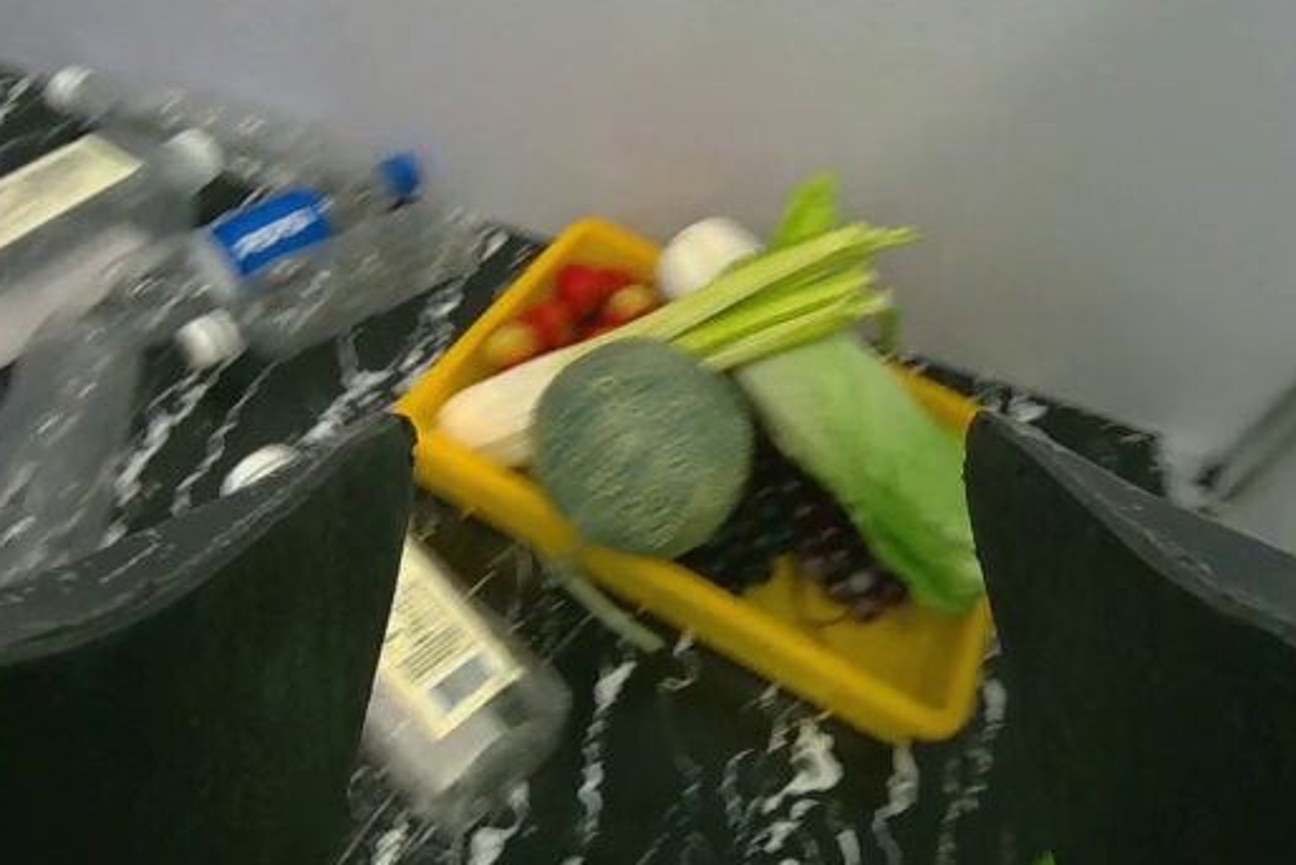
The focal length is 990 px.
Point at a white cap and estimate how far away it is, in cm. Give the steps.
Pixel: (208, 341)
Edge pixels: (183, 355), (237, 328)
Size in pixels = sqrt((237 - 183)^2 + (355 - 328)^2) = 60 px
Real size ≈ 3.7 cm
Depth = focal length * real size / size in pixels = 990 * 3.7 / 60 = 61.0 cm
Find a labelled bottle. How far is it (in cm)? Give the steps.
Pixel: (394, 255)
Edge pixels: (187, 357), (471, 220)
Size in pixels = sqrt((471 - 187)^2 + (357 - 220)^2) = 315 px
Real size ≈ 22.4 cm
Depth = focal length * real size / size in pixels = 990 * 22.4 / 315 = 70.4 cm
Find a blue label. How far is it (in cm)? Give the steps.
Pixel: (286, 223)
Edge pixels: (224, 252), (322, 206)
Size in pixels = sqrt((322 - 224)^2 + (252 - 206)^2) = 108 px
Real size ≈ 7.3 cm
Depth = focal length * real size / size in pixels = 990 * 7.3 / 108 = 66.9 cm
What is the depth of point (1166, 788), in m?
0.086
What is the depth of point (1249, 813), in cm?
7.4
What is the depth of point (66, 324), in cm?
61.2
